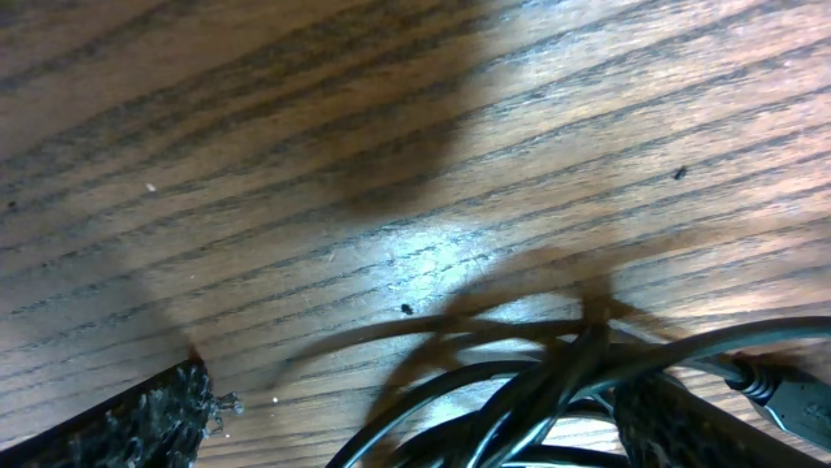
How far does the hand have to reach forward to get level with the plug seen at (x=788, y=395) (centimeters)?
0.7 cm.
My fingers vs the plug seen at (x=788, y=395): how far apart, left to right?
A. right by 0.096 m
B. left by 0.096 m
A.
